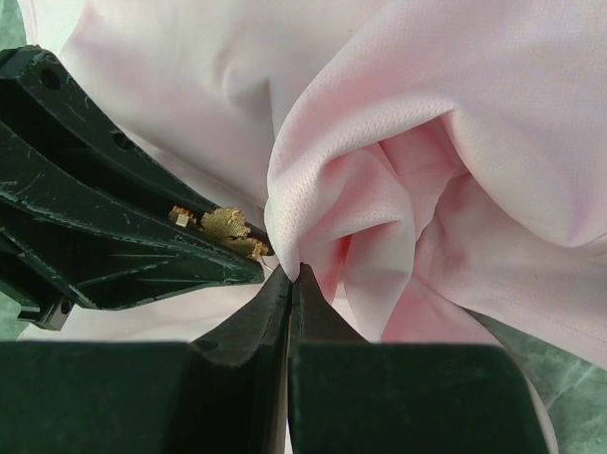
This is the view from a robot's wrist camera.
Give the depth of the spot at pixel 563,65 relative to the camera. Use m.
Looks like 0.147m.
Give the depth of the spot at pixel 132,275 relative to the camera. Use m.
Looks like 0.181m.
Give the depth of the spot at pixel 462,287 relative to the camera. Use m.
Looks like 0.186m.
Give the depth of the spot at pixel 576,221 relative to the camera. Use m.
Looks like 0.139m.
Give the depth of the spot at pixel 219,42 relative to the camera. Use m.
Looks like 0.232m.
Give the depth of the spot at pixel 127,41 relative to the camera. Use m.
Looks like 0.262m.
